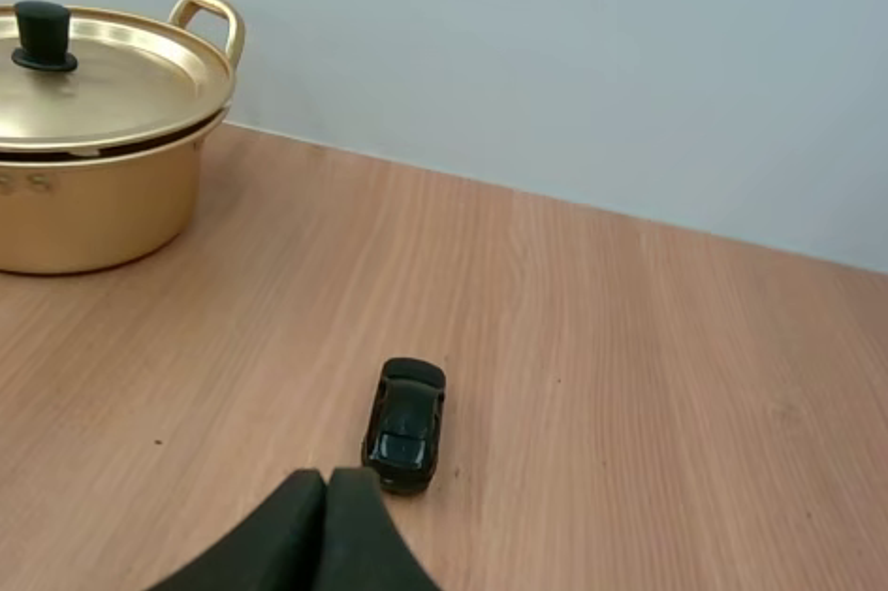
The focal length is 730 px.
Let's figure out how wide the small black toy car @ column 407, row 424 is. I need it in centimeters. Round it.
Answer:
3 centimeters
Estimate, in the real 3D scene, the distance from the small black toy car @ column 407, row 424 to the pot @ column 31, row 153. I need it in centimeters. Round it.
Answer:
18 centimeters
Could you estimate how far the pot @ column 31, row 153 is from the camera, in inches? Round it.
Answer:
11 inches
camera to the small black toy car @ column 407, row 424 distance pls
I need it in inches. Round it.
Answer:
11 inches
